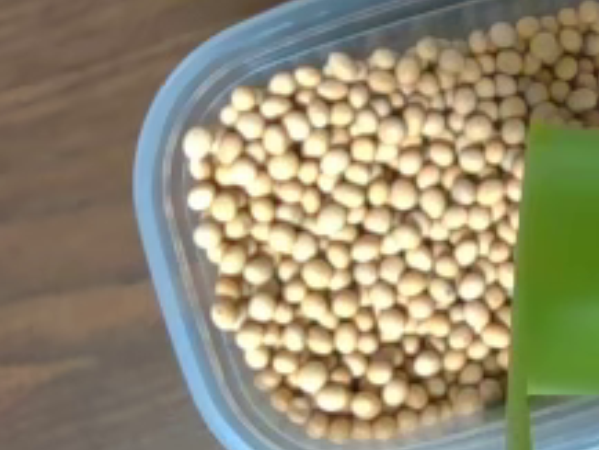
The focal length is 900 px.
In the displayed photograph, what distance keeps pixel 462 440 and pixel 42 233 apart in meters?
0.158

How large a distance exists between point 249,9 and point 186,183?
9.1 centimetres

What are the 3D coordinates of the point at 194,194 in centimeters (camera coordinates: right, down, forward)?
(-2.3, -0.7, 22.4)

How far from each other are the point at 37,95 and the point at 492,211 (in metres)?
0.155

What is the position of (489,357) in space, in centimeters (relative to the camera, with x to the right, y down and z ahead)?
(4.8, 3.3, 22.2)

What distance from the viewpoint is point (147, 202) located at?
0.218 meters

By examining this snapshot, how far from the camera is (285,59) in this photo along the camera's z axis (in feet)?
0.731

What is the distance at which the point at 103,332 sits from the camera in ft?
0.977

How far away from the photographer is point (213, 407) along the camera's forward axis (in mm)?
211

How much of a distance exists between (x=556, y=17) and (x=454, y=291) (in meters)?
0.075

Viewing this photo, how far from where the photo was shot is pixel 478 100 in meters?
0.229

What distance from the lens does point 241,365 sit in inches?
8.74

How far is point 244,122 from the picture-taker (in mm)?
224

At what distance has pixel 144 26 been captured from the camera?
11.85 inches

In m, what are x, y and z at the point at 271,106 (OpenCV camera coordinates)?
(-0.005, -0.028, 0.226)

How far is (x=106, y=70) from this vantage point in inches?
11.92

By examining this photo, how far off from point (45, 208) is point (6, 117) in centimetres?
3.0
